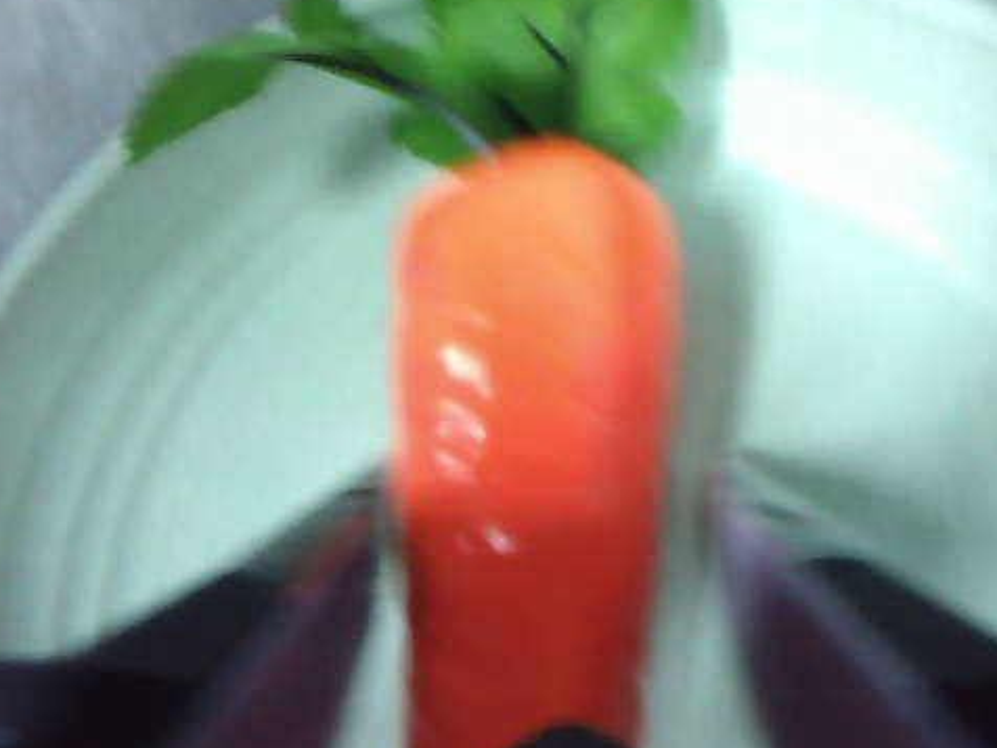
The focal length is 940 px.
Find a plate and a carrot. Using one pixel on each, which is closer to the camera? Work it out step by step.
Plate: pixel (943, 218), depth ~ 14.4 cm
Carrot: pixel (539, 277), depth ~ 11.3 cm
Depths: 11.3 < 14.4
Closer: carrot
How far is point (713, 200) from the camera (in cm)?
15.8
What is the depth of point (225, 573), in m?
0.096
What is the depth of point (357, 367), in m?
0.160
